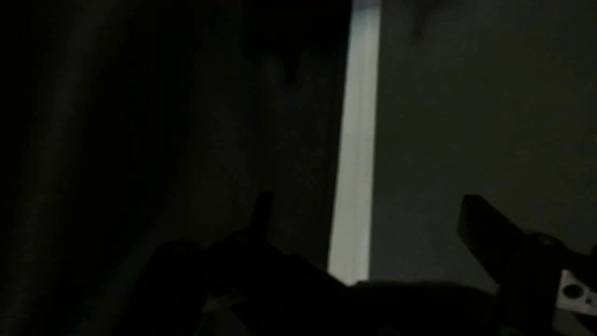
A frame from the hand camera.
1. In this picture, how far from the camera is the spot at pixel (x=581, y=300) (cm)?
11.3
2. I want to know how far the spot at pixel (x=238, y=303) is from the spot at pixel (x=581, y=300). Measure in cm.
11.4
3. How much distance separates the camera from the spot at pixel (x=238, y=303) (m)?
0.115
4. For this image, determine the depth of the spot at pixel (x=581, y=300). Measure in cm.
11.3
